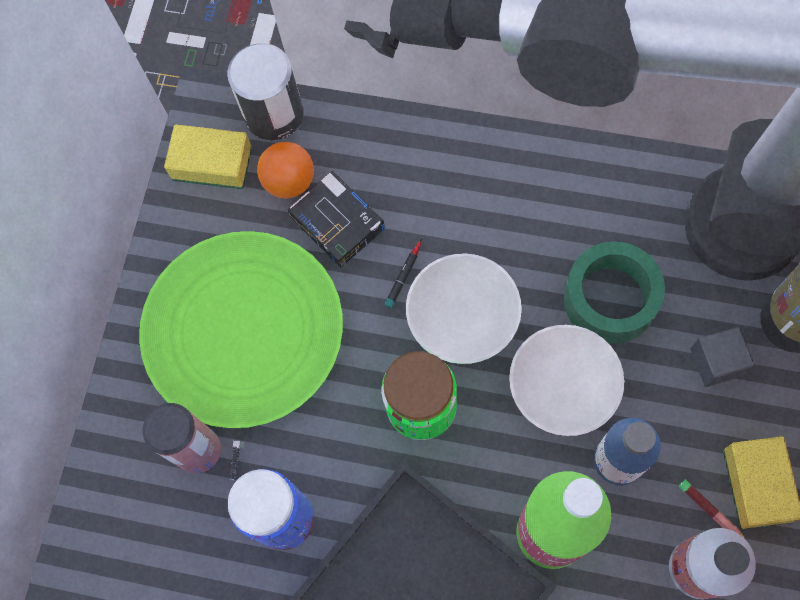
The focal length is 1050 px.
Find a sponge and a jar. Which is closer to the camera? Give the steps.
Sponge: pixel (208, 156), depth ≈ 125.0 cm
Jar: pixel (270, 509), depth ≈ 100.4 cm
Compare the depths: 100.4 < 125.0
Closer to the camera: jar
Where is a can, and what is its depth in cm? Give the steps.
Pixel: (181, 438)
Edge pixels: (165, 458), (198, 419)
Span in pixels = sqrt((198 - 165)^2 + (458 - 419)^2) = 51 px
Actual span ≈ 5.0 cm
Depth = focal length * actual span / span in pixels = 1050 * 5.0 / 51 = 102.9 cm
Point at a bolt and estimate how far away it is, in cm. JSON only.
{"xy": [235, 457], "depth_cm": 116.7}
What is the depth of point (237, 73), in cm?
120.2
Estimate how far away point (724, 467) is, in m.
1.145
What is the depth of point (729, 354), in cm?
113.6
